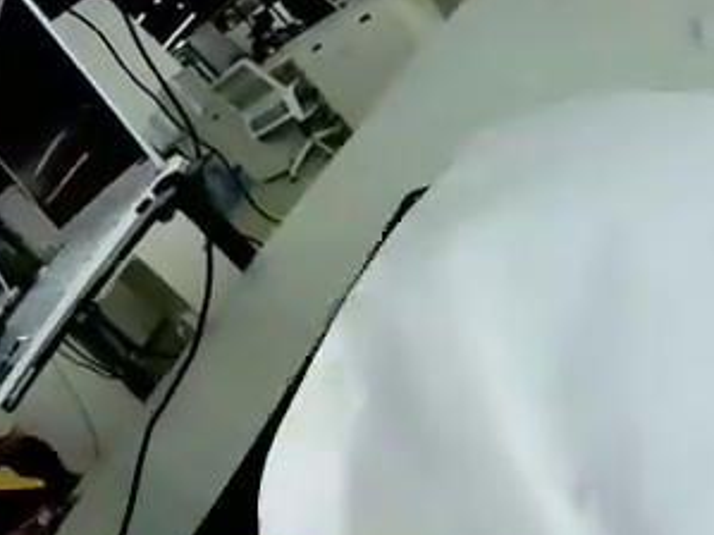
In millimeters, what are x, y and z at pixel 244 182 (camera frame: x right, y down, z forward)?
(-822, -652, 3708)

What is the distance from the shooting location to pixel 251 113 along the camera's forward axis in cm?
309.3

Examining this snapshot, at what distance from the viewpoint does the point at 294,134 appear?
308.8 centimetres

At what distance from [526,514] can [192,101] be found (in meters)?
3.641

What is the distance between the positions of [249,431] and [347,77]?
2570mm

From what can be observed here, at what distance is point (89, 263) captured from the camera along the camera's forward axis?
1.163ft

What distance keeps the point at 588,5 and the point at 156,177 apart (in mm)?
525

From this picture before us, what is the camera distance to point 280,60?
2.982 metres

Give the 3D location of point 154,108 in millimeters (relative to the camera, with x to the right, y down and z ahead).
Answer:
(-1604, -1374, 3810)

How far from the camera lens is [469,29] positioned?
72.3 centimetres

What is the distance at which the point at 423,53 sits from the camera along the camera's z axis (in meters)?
0.775

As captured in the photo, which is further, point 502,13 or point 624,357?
point 502,13

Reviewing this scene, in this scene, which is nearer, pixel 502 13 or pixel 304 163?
pixel 502 13

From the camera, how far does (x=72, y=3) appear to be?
147.17 inches

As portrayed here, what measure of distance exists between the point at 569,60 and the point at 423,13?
2309mm

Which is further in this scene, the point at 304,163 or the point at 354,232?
the point at 304,163

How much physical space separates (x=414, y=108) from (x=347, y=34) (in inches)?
82.10

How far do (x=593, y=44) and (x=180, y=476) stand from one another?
0.511 m

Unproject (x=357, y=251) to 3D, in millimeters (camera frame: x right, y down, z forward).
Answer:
(0, -12, 384)

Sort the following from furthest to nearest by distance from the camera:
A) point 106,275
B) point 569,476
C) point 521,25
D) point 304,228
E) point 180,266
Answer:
1. point 180,266
2. point 521,25
3. point 304,228
4. point 106,275
5. point 569,476

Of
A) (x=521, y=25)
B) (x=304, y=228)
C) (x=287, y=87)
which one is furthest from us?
(x=287, y=87)

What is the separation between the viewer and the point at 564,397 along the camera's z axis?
170 millimetres

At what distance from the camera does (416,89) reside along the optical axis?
0.633m
